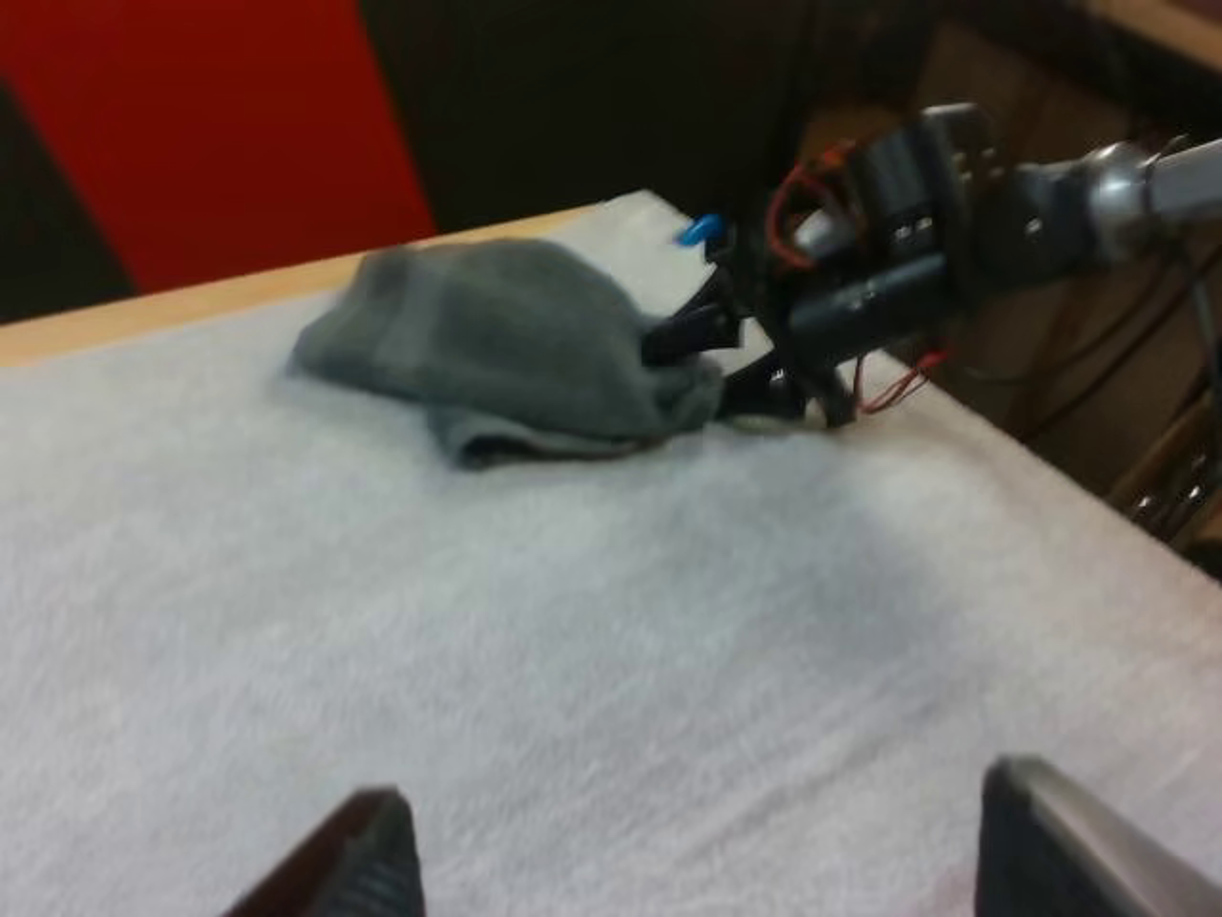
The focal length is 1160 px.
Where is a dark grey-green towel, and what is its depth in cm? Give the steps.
Position in the image: (506, 335)
Edges: (362, 264), (650, 442)
Size in pixels = sqrt((650 - 362)**2 + (442 - 264)**2) = 339 px
Actual size ~ 19.8 cm
Depth = focal length * actual size / size in pixels = 1160 * 19.8 / 339 = 67.8 cm
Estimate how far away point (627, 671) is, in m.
0.56
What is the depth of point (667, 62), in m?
1.20
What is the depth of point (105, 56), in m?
0.85
